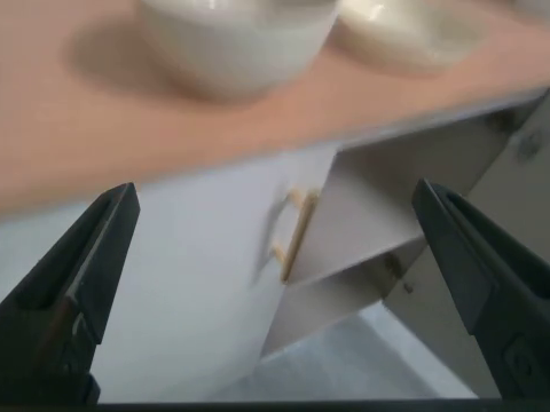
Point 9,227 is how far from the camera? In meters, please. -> approx. 0.22 m
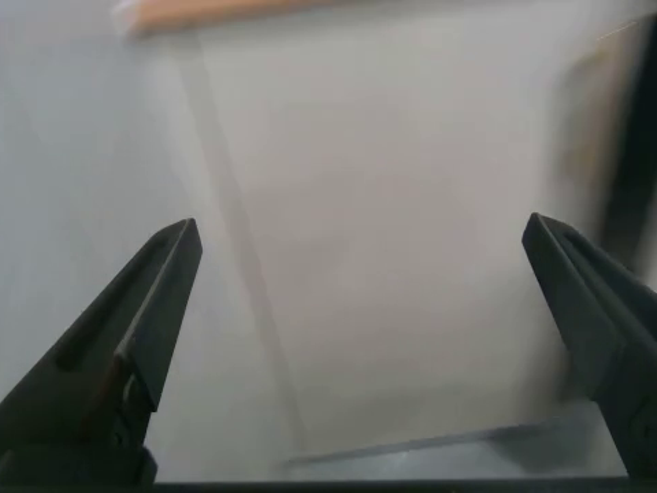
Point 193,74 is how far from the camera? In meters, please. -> approx. 0.40 m
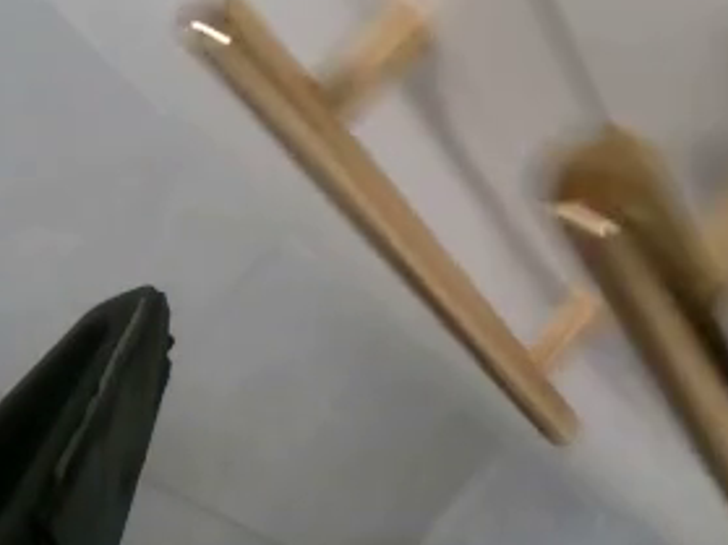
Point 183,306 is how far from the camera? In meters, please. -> approx. 0.66 m
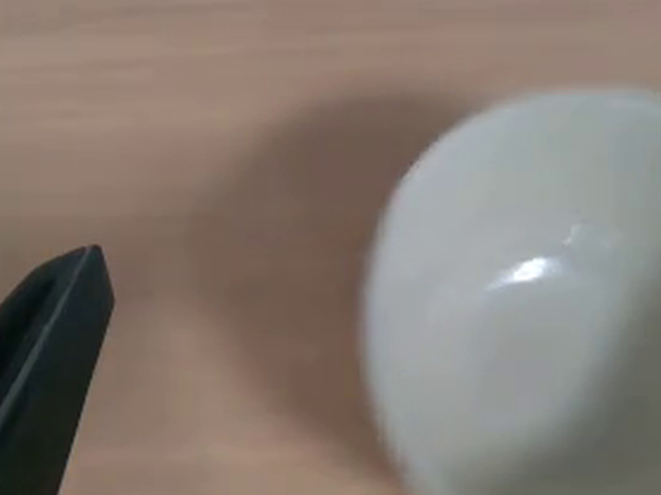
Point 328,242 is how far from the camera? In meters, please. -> approx. 0.28 m
